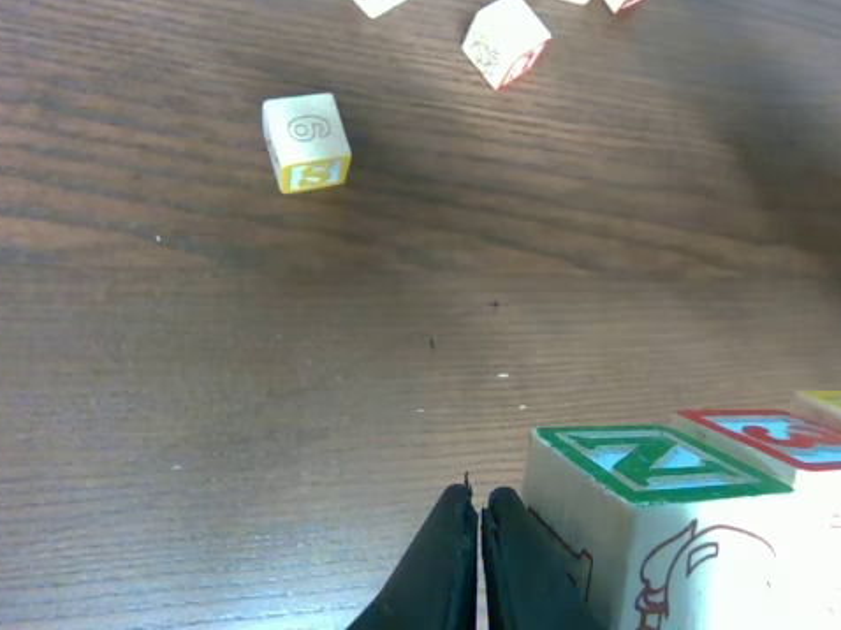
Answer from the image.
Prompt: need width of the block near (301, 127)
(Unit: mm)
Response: 32 mm

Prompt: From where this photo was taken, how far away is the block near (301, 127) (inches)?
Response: 9.5 in

